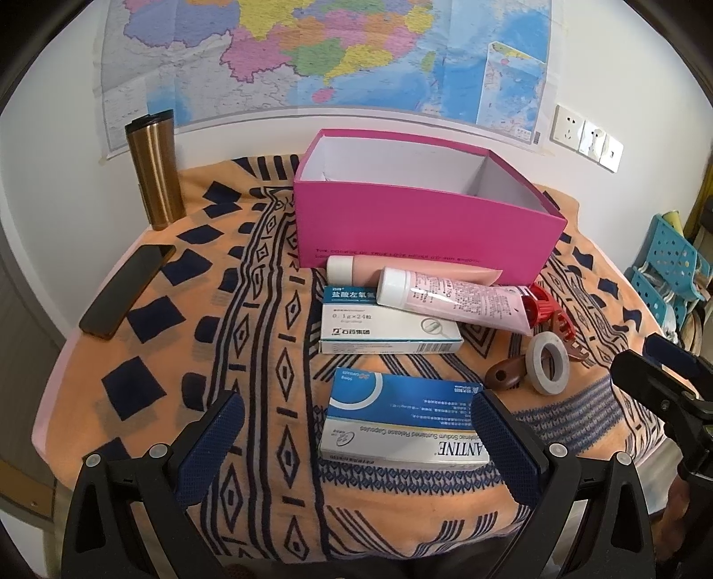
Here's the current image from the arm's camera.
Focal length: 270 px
Q1. What distance separates the blue medicine box located at 403,419 from pixel 577,208? Round it. Don't use digits.
A1. sixty-five centimetres

Q2. How far apart are pixel 139,299 and pixel 126,309 in real space, point to point? Round it. Don't use digits.
A2. two centimetres

Q3. From where this photo was taken, how far away is the blue medicine box located at 403,419? Round it. Don't use digits.
A3. sixteen centimetres

Q4. Which object, pixel 344,468 or pixel 126,309, has more distance to the camera?
A4. pixel 126,309

Q5. How far is pixel 358,172 away from pixel 344,468? Round it. Don't use digits.
A5. forty-three centimetres

Q6. Let me check the distance from pixel 562,352 to pixel 537,202. Round it. Don't use digits.
A6. twenty centimetres

Q7. Which of pixel 562,352 and pixel 358,172 is at the greater distance from the camera?
A7. pixel 358,172

Q8. I want to know how far pixel 139,299 is from the camera. Round it. Don't use digits.
A8. twenty-four centimetres

